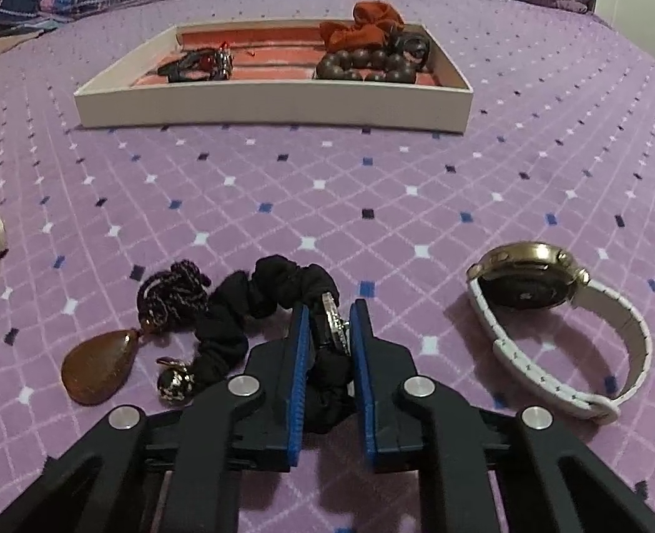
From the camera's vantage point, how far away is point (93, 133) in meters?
0.277

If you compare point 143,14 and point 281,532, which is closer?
point 281,532

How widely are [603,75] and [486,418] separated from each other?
575mm

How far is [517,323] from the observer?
150mm

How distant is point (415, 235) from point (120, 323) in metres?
0.145

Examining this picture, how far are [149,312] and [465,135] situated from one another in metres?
0.246

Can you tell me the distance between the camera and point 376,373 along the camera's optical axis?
0.084 m

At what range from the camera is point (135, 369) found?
0.137 metres

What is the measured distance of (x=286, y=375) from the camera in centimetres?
8.3

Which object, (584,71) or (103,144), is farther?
(584,71)

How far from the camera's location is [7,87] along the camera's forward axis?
43.8cm

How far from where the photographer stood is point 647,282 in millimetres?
155

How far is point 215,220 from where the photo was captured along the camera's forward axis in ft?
0.641

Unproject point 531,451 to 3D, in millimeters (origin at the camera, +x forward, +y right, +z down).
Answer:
(57, 36, 35)

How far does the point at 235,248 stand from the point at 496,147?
0.652ft

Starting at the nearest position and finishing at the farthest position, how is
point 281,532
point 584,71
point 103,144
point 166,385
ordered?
point 281,532 < point 166,385 < point 103,144 < point 584,71

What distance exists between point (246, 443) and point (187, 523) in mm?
22

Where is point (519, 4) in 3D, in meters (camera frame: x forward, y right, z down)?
(0.820, 0.563, -0.731)

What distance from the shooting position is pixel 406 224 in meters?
0.195

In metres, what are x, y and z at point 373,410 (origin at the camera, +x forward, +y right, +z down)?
(0.074, 0.009, 0.029)

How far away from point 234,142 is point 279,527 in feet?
0.763

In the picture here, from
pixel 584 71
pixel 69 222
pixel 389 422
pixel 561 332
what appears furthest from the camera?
pixel 584 71

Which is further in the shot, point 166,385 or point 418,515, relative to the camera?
point 166,385
